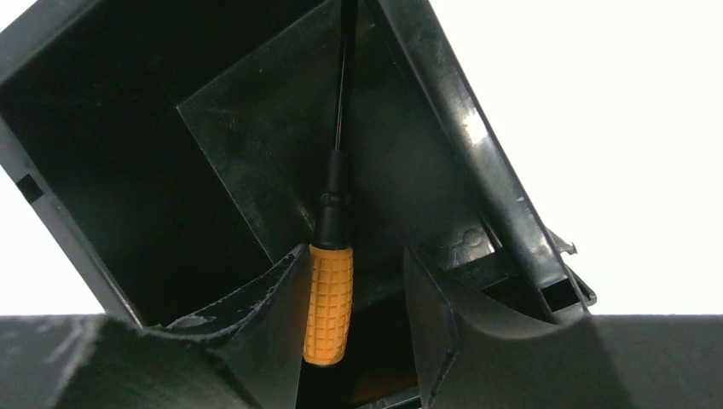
In camera coordinates, the bin at column 461, row 144 has a depth of 0.093m.
The range from the camera to the spot at pixel column 400, row 181 is 0.171m.
The camera is separated from the spot at pixel column 42, row 258 by 0.217m.
The spot at pixel column 436, row 364 sits 0.084m from the camera.
The distance between the lens and the spot at pixel column 672, row 242 is 0.160m.
The estimated depth of the spot at pixel column 346, row 25 from the camera is 0.159m.
